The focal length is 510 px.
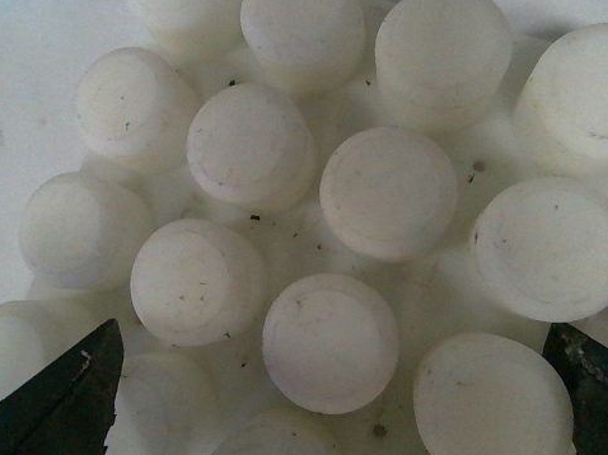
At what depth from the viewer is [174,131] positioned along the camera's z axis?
0.110 m

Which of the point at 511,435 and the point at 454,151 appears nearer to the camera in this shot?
the point at 511,435

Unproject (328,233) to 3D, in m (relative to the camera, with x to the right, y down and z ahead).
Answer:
(0.005, 0.001, 0.111)

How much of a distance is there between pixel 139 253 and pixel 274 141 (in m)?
0.037

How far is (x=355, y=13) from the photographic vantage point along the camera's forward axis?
0.333ft

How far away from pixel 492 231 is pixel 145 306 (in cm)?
6.8

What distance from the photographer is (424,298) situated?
0.105 m

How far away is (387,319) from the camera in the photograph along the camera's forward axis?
0.095 meters

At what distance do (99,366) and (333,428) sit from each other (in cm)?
4.8

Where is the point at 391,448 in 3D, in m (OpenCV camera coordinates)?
(0.017, 0.045, 0.103)

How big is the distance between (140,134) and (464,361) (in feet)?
0.258

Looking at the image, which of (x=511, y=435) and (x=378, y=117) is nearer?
(x=511, y=435)

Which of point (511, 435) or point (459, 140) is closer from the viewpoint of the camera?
point (511, 435)

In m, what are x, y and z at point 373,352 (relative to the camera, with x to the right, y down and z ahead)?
(0.012, 0.022, 0.091)

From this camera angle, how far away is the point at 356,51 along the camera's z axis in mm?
104

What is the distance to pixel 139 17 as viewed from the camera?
109mm

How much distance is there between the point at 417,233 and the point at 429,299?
20 mm

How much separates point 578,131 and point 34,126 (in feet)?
0.455

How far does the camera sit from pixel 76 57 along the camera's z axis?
14.3 cm

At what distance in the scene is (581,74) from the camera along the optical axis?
0.293ft

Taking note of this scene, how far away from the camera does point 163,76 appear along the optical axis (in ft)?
0.362
